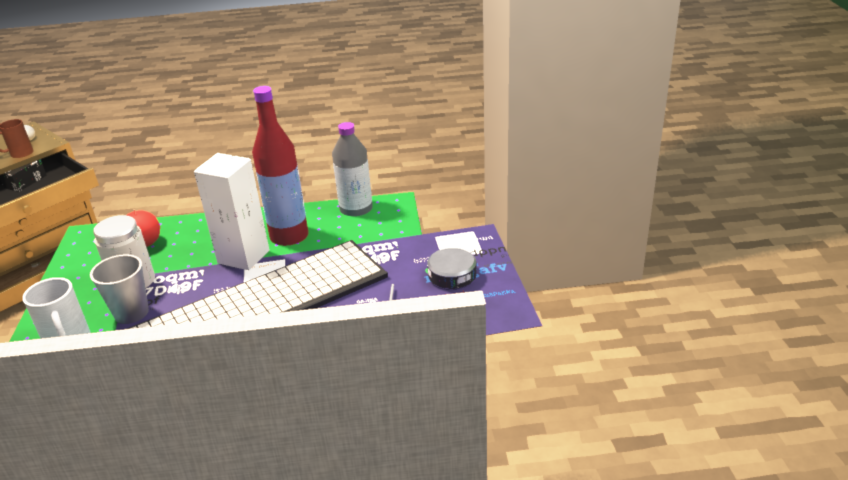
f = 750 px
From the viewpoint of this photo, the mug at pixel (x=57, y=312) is 3.8 feet away.
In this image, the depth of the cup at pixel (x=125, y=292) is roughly 4.0 feet.
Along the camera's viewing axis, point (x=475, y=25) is 16.0 feet out.
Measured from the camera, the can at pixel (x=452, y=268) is 4.2 feet away.
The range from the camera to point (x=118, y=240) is 4.2 feet.
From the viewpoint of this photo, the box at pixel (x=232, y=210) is 4.3 feet away.
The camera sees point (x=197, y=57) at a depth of 15.3 feet.
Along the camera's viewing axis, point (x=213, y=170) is 4.2 feet out.
